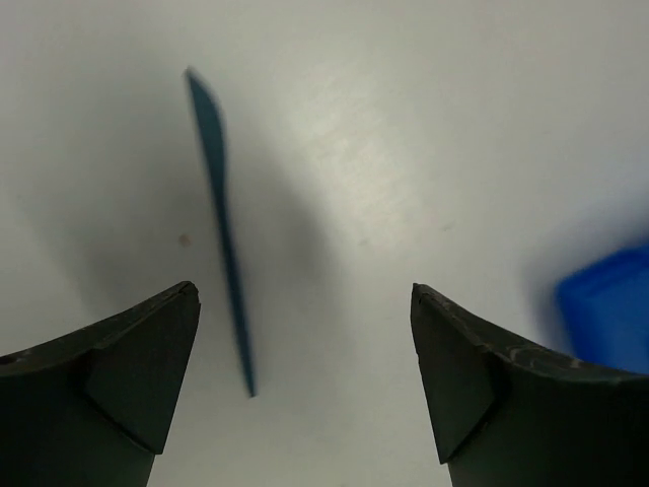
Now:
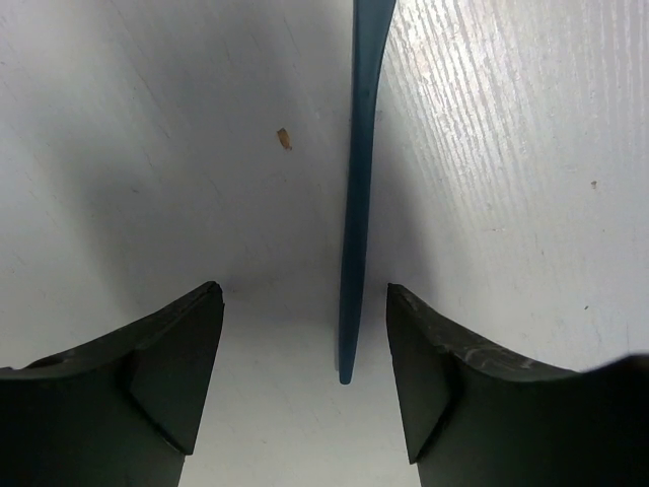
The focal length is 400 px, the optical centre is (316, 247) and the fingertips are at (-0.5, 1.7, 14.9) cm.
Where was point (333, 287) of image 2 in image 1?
[227, 331]
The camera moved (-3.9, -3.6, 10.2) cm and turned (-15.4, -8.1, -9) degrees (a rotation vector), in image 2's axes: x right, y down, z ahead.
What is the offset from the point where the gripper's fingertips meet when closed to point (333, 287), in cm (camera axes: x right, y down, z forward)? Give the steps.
Same point in image 1: (227, 331)
Lens distortion: small
Without the rotation = (227, 331) rotated by (15.4, 8.1, 9) degrees = (283, 212)
Parallax in y = 212 - 287 = -75 px
Pixels from centre = 212 - 247 = -35 px
Depth = (focal length * move down - pixels from centre * move ahead) / parallax = (400 * (-3.6) - (-35) * 10.2) / (-75) = (-1440 - (-357)) / (-75) = -1083 / (-75) = 14.4 cm
Right of the camera = (x - centre x) * depth / focal length = (333 - 316) * 14.4 / 400 = 0.6 cm
Down from the camera = (y - centre y) * depth / focal length = (287 - 247) * 14.4 / 400 = 1.4 cm
From the fingertips = (right, down, depth) - fingertips = (0.6, 1.4, 14.4) - (-0.5, 1.7, 14.9) = (1.1, -0.3, -0.5) cm
Is that point where the fingertips would close? yes
